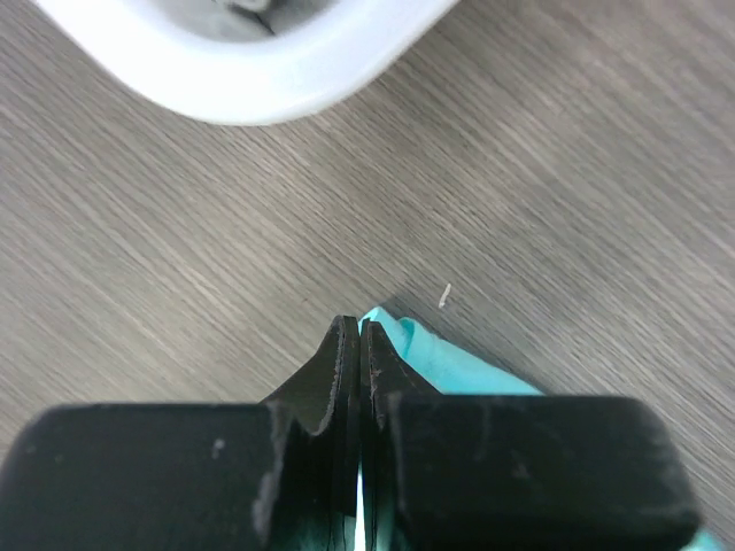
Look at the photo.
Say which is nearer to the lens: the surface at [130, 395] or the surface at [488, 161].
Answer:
the surface at [488, 161]
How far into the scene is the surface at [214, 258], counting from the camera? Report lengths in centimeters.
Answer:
19.5 cm
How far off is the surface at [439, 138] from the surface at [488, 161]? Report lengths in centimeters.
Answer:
2.1 cm
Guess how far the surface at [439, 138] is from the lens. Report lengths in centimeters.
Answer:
17.8 cm
